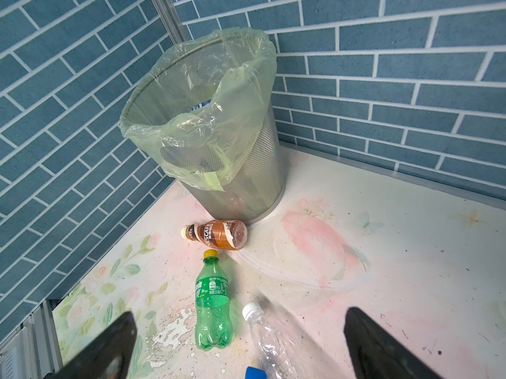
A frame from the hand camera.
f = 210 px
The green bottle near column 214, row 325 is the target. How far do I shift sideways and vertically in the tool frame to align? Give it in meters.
0.035 meters to the left, 0.243 meters down.
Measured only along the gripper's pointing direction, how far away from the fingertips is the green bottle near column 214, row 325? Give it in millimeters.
163 millimeters.
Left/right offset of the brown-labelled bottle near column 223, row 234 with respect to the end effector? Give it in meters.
0.025 meters to the left.
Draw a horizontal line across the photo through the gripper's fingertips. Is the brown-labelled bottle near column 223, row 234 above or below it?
Above.
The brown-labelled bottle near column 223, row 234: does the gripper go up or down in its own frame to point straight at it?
Down.
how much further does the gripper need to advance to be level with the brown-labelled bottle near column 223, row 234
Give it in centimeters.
29.3 centimeters.
